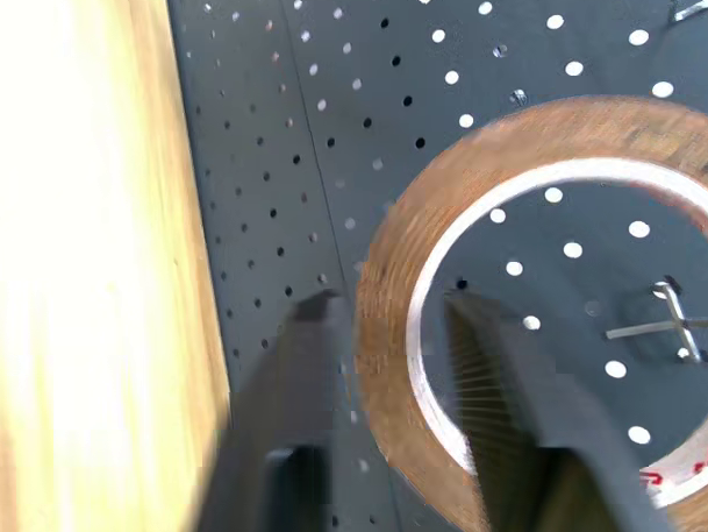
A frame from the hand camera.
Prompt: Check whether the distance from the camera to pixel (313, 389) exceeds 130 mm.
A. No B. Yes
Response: A

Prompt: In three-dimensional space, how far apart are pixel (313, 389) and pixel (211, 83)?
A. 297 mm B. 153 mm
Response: A

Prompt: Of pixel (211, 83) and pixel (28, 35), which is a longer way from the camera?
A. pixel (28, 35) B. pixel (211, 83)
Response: B

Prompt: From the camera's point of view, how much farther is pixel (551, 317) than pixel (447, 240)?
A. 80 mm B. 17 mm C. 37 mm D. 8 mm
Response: A

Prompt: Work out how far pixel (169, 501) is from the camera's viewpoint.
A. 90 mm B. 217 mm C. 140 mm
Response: B

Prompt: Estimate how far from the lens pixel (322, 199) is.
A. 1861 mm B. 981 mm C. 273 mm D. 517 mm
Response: C

